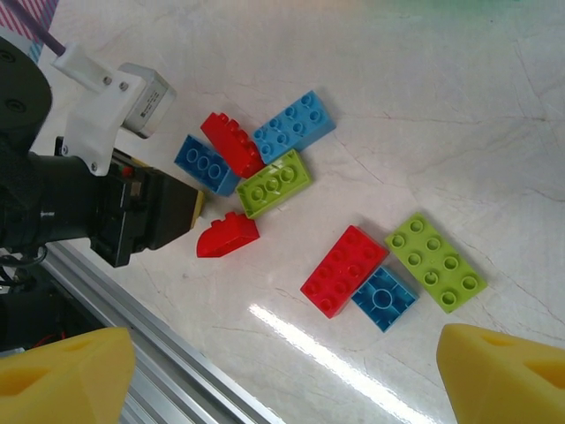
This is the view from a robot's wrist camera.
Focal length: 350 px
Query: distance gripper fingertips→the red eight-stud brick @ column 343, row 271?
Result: I estimate 6.4 inches.
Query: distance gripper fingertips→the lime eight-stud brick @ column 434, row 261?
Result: I estimate 6.8 inches.
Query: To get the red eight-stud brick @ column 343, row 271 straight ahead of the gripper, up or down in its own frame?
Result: In the end effector's frame, the vertical direction toward the red eight-stud brick @ column 343, row 271 is down.
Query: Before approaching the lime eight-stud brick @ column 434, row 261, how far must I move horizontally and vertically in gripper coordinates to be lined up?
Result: To center the lime eight-stud brick @ column 434, row 261 on the tool axis, the gripper moves 4.0 inches right and 2.3 inches down.
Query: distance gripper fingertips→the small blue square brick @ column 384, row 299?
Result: I estimate 6.3 inches.
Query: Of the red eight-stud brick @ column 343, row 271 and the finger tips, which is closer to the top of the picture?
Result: The red eight-stud brick @ column 343, row 271 is nearer the top of the picture than the finger tips.
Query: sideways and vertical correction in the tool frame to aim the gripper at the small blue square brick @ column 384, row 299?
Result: Move the gripper 2.8 inches right and 3.3 inches down.
